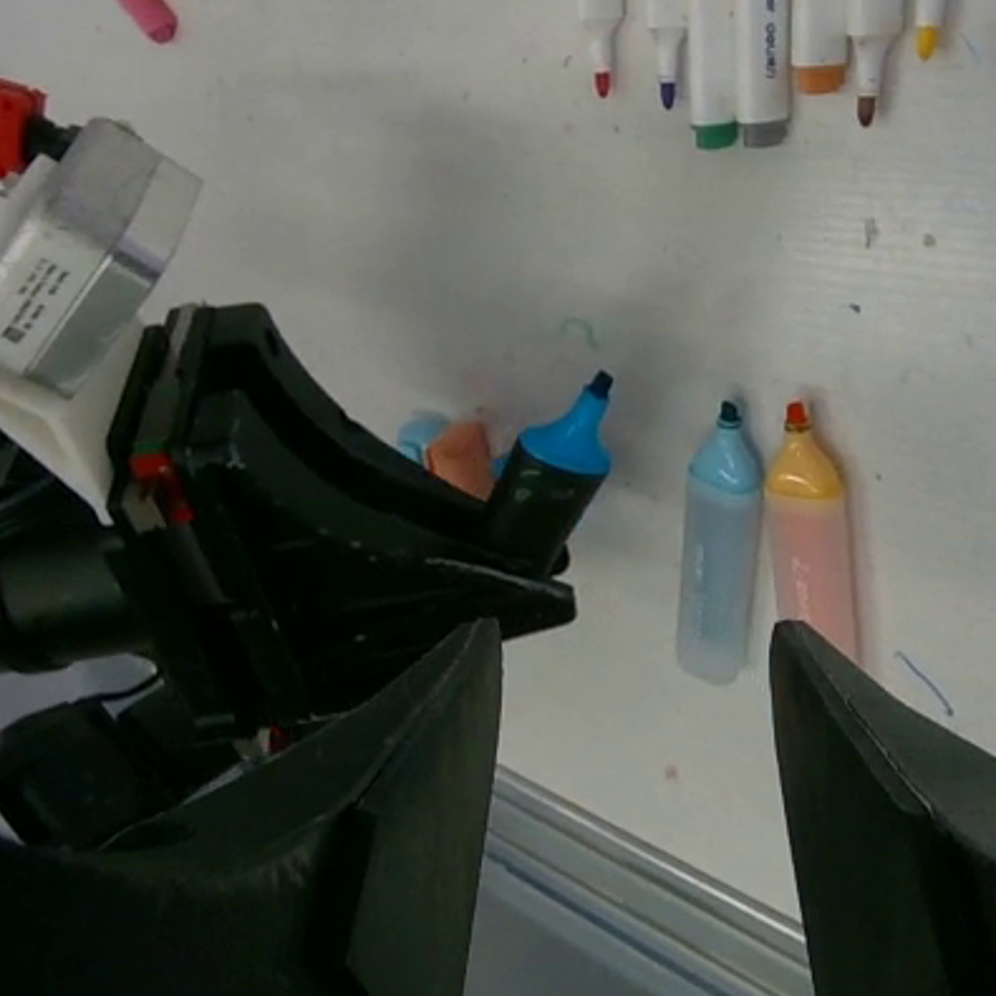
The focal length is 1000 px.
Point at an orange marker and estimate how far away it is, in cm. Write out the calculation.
Pixel: (810, 543)
Edge pixels: (769, 536), (847, 528)
Apparent span = √((847 − 769)² + (536 − 528)²) = 78 px
Real span ≈ 2.3 cm
Distance = focal length × real span ÷ apparent span = 1000 × 2.3 ÷ 78 = 29.5 cm
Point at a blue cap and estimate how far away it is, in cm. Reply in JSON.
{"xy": [568, 445], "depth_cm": 26.2}
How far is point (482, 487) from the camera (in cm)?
36.9
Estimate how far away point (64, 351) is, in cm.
18.3
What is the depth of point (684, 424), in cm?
30.9
